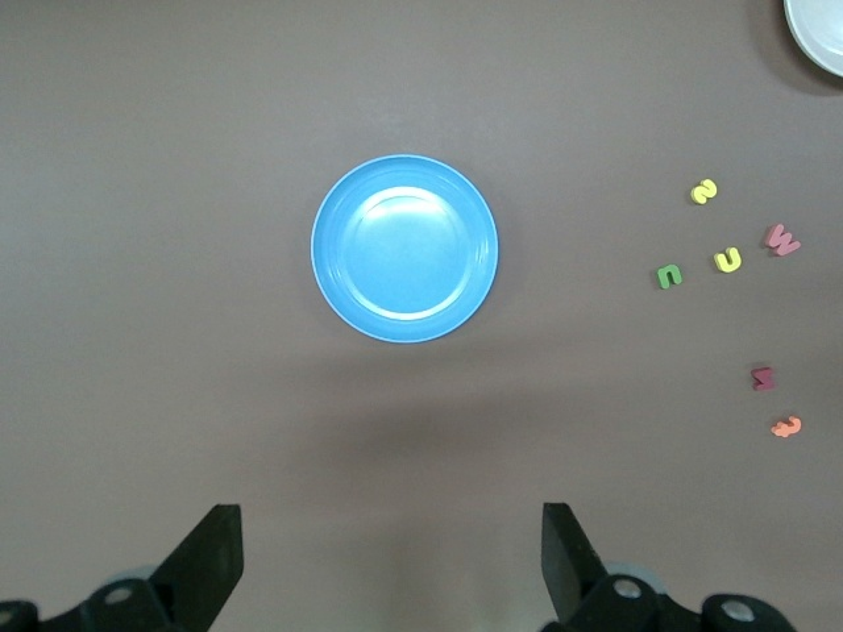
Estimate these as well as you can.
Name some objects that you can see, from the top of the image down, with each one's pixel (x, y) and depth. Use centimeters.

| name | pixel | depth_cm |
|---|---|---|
| pink letter | [783, 244] | 55.6 |
| blue plate | [405, 249] | 55.5 |
| yellow letter | [730, 261] | 56.2 |

